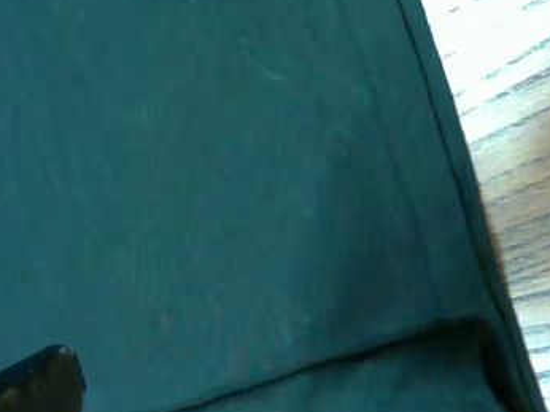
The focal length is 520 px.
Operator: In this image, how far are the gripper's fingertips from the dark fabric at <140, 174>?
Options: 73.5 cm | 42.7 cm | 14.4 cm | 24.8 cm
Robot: 14.4 cm
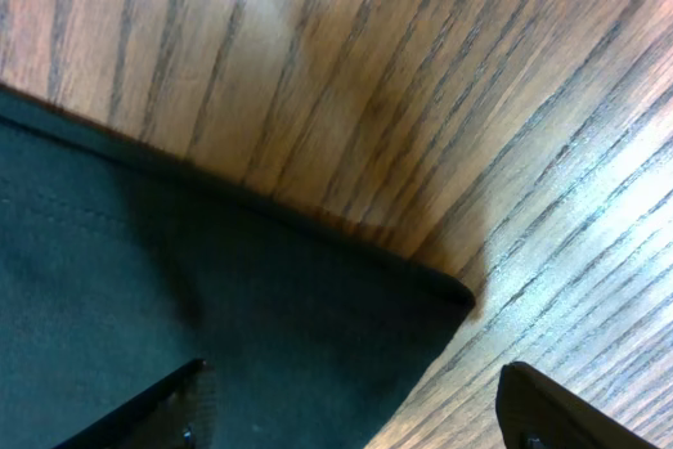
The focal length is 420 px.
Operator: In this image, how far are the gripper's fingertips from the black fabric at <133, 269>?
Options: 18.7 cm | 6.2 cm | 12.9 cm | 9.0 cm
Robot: 6.2 cm
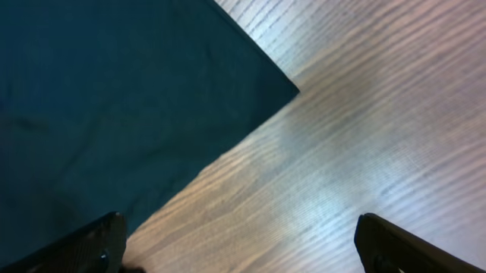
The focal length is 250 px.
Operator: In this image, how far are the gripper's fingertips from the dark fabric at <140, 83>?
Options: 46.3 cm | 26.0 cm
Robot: 26.0 cm
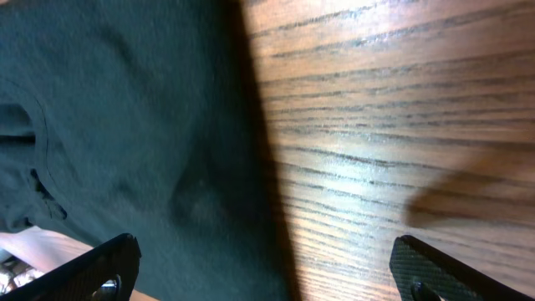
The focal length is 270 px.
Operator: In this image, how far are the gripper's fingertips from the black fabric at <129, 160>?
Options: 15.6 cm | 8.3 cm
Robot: 8.3 cm
